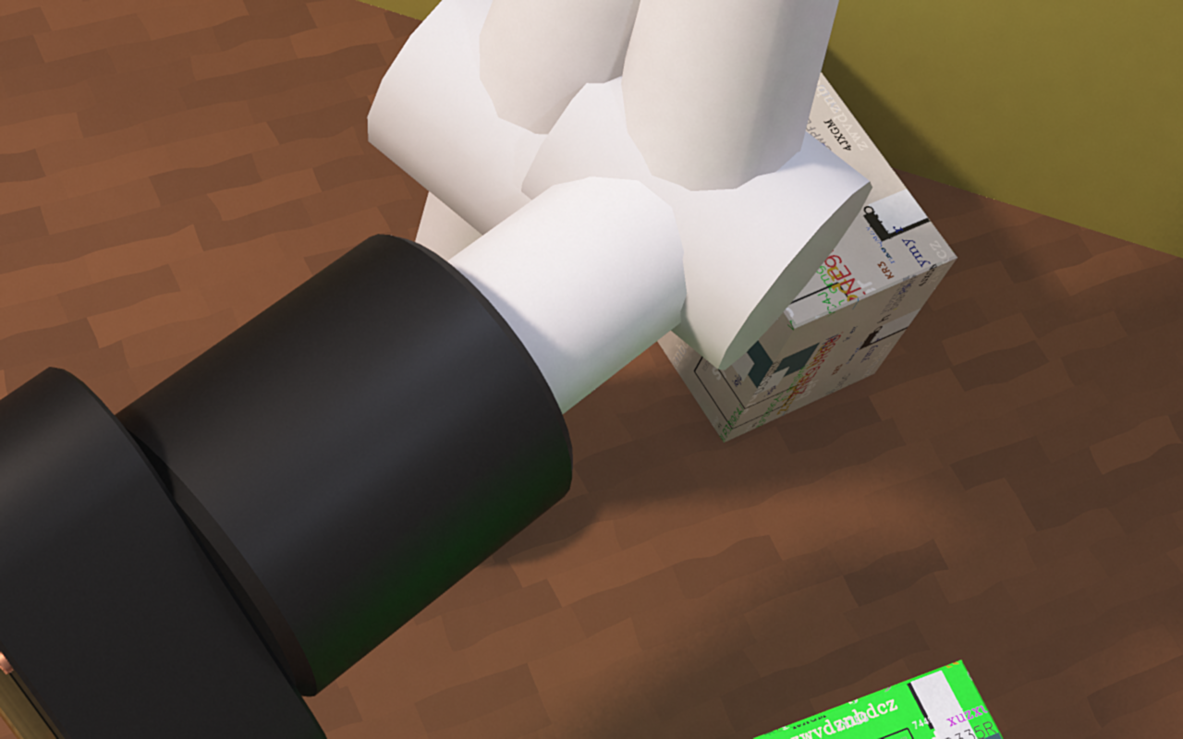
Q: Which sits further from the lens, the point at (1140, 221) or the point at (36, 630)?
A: The point at (1140, 221).
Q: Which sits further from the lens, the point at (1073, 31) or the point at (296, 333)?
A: The point at (1073, 31).
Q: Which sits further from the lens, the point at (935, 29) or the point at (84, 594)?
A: The point at (935, 29).
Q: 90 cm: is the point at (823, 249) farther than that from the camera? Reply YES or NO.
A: NO.
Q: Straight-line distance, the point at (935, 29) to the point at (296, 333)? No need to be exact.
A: 36 cm.
